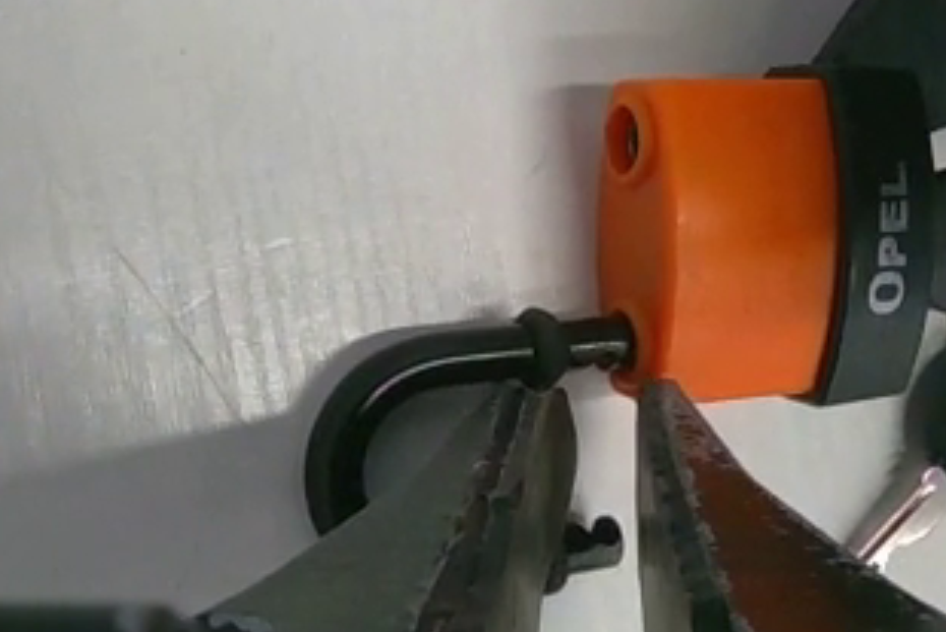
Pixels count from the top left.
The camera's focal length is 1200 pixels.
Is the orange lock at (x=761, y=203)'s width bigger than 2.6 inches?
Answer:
no
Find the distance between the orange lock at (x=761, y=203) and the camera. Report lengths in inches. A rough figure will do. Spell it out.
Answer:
six inches
